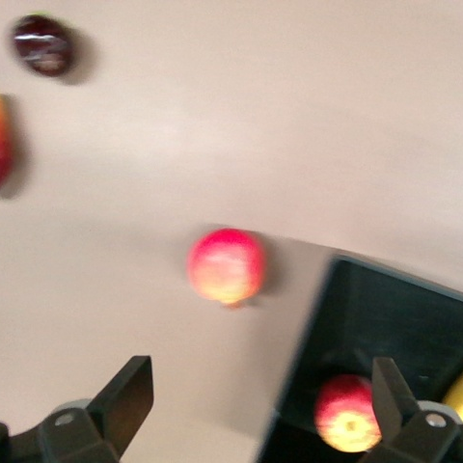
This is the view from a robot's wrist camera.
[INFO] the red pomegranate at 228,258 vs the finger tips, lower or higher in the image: Higher
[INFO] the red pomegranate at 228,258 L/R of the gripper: Left
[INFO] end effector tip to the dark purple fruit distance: 41.2 centimeters
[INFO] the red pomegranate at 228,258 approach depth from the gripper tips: 20.6 centimeters
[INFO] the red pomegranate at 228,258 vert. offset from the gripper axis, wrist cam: Up 2.2 centimeters
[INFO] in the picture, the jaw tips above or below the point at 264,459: Above
